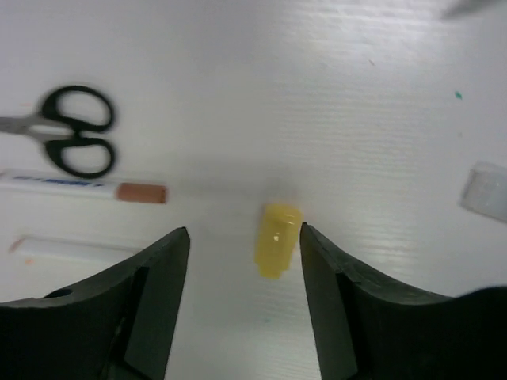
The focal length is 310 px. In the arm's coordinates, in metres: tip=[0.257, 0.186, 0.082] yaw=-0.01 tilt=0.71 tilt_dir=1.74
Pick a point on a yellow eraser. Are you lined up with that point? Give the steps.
Yellow eraser: pixel (282, 219)
Going straight down, the gripper lands at: (260, 206)
Error right in the image ≈ 0.014 m
Error up in the image ≈ -0.008 m
Image right, in the arm's axes = (cos(yaw), sin(yaw)) = (cos(-0.01), sin(-0.01)) = (1.000, -0.010)
Image up, in the arm's axes = (-sin(yaw), cos(yaw)) = (0.010, 1.000)
Move = error right × image right + error up × image up = 0.014 × (1.000, -0.010) + (-0.008) × (0.010, 1.000) = (0.014, -0.008) m
Target = tip + move = (0.257, 0.186) + (0.014, -0.008) = (0.271, 0.178) m
Length of the move = √(0.014² + (-0.008)²) = 0.016 m
Lined up (within 0.02 m)? 0.016 < 0.02, so yes
